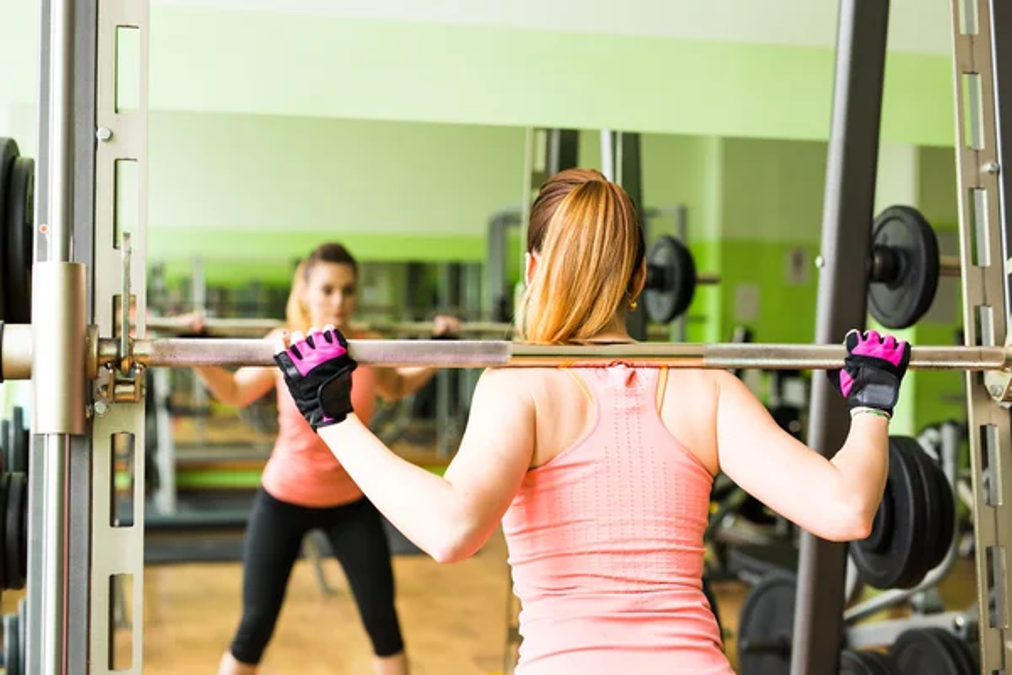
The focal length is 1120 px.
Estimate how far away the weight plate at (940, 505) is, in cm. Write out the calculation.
Endpoints: (935, 459), (933, 568)
Actual span ≈ 23.8 cm
Span in pixels = √((935 - 933)² + (568 - 459)²) = 109 px
Depth = focal length · actual span / span in pixels = 1120 · 23.8 / 109 = 244.6 cm
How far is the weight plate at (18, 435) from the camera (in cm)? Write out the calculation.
Endpoints: (19, 406), (18, 471)
Actual span ≈ 16.7 cm
Span in pixels = √((19 - 18)² + (471 - 406)²) = 65 px
Depth = focal length · actual span / span in pixels = 1120 · 16.7 / 65 = 287.8 cm
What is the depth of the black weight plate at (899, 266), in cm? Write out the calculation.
Endpoints: (908, 205), (898, 329)
Actual span ≈ 29.2 cm
Span in pixels = √((908 - 898)² + (329 - 205)²) = 124 px
Depth = focal length · actual span / span in pixels = 1120 · 29.2 / 124 = 263.7 cm
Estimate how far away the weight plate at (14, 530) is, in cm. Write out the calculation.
Endpoints: (13, 472), (13, 589)
Actual span ≈ 21.2 cm
Span in pixels = 589 - 472 = 117 px
Depth = focal length · actual span / span in pixels = 1120 · 21.2 / 117 = 202.9 cm
